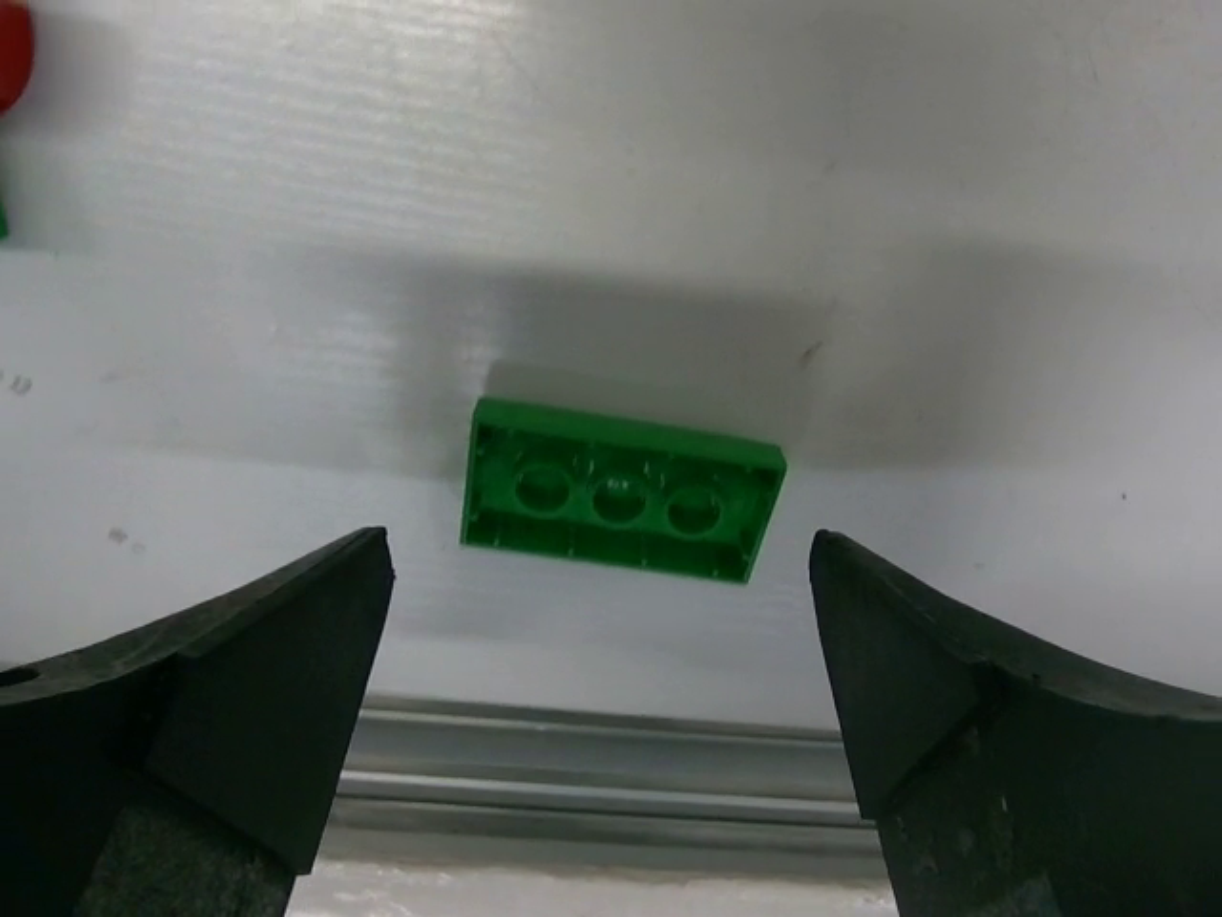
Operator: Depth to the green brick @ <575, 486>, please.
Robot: About 15.5 cm.
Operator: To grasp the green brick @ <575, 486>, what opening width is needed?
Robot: About 3.1 cm.
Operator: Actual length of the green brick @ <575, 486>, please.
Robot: About 6.3 cm.
